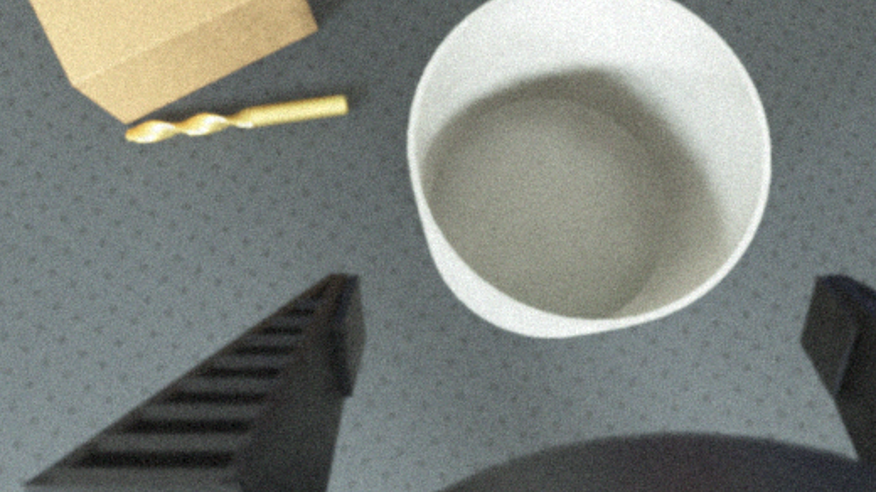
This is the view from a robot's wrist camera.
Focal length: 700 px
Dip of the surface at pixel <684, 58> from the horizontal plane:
90 deg
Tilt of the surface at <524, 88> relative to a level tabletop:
89 deg
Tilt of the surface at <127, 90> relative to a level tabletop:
90 deg
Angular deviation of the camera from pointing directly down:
9 deg
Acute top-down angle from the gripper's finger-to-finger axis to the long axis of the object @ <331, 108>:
10 deg
